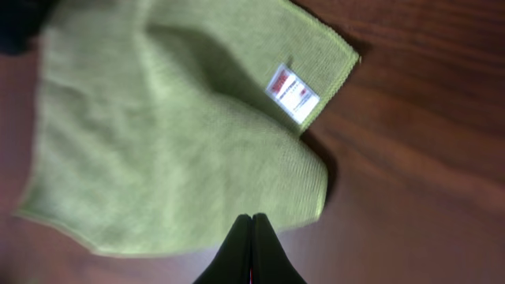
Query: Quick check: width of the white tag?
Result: 22 millimeters
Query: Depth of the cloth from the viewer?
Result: 220 millimeters
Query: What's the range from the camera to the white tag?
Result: 180 millimeters
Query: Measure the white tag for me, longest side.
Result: 36 millimeters
